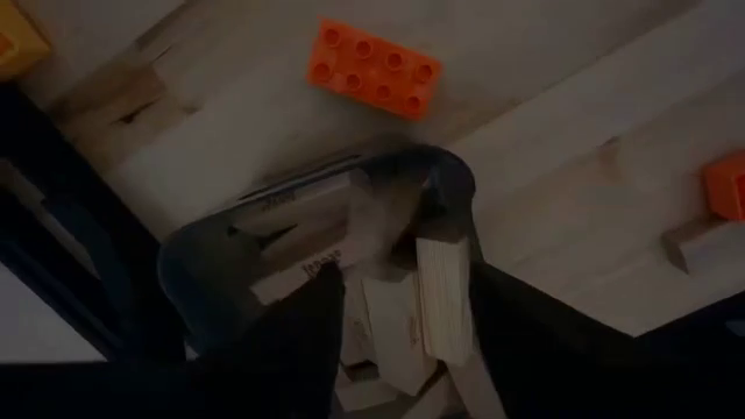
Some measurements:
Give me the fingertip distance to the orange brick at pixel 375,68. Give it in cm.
12.1
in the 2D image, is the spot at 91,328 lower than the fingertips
yes
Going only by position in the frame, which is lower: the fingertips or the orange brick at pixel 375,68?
the fingertips
